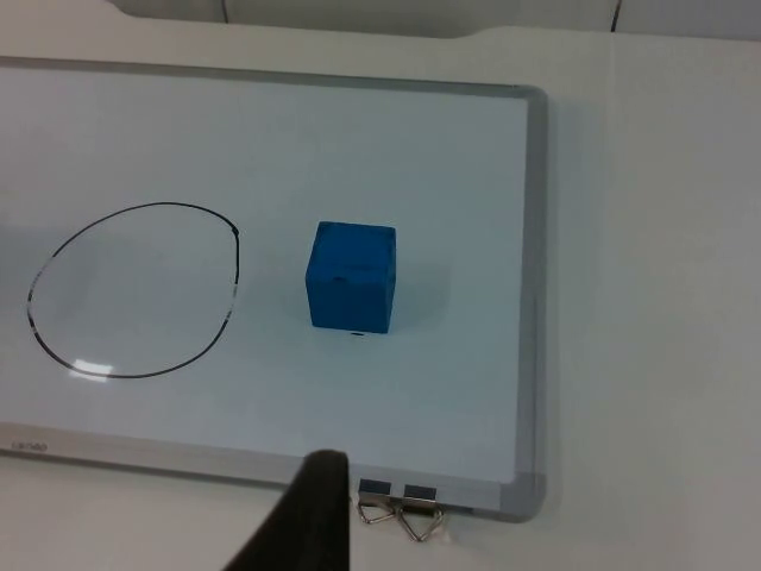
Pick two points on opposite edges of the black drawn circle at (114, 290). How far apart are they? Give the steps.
Real size ≈ 14.3 cm
Opposite edges: (29, 290), (237, 290)
Size in pixels = 237 − 29 = 208 px
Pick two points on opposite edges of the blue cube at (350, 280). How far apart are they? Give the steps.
Real size ≈ 6.7 cm
Opposite edges: (346, 329), (355, 224)
Size in pixels = √((355 − 346)² + (329 − 224)²) = 105 px
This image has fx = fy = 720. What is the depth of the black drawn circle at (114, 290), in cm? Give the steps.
Depth = focal length × real size / size in pixels = 720 × 14.3 / 208 = 49.5 cm
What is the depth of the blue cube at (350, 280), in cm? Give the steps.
Depth = focal length × real size / size in pixels = 720 × 6.7 / 105 = 45.9 cm
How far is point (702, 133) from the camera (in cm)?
58.3
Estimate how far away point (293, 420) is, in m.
0.43
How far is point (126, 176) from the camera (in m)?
0.57
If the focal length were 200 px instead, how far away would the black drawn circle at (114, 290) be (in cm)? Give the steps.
Depth = focal length × real size / size in pixels = 200 × 14.3 / 208 = 13.8 cm
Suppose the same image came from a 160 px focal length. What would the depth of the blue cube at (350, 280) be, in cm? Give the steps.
Depth = focal length × real size / size in pixels = 160 × 6.7 / 105 = 10.2 cm
